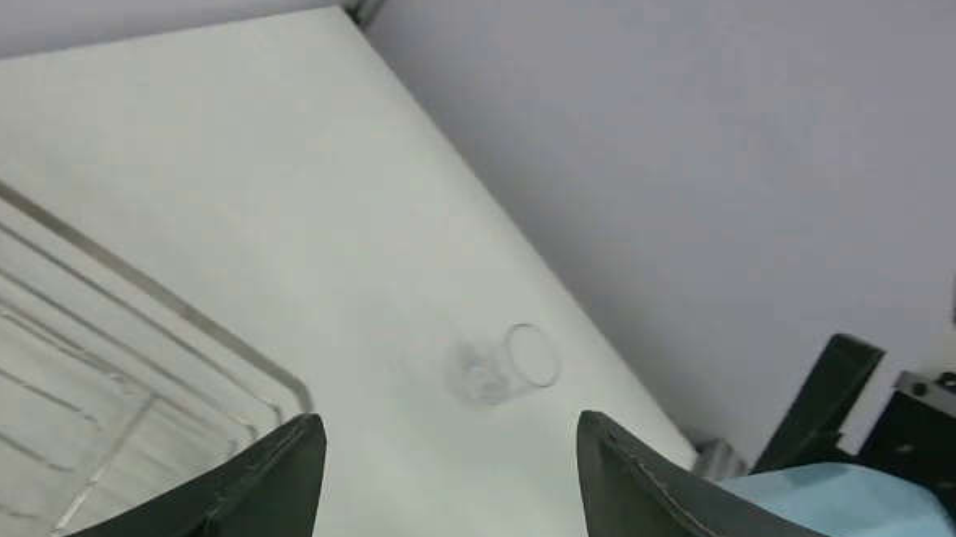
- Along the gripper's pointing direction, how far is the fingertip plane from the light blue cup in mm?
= 13
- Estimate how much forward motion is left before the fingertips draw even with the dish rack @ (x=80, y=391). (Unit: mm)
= 158
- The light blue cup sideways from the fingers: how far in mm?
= right 139
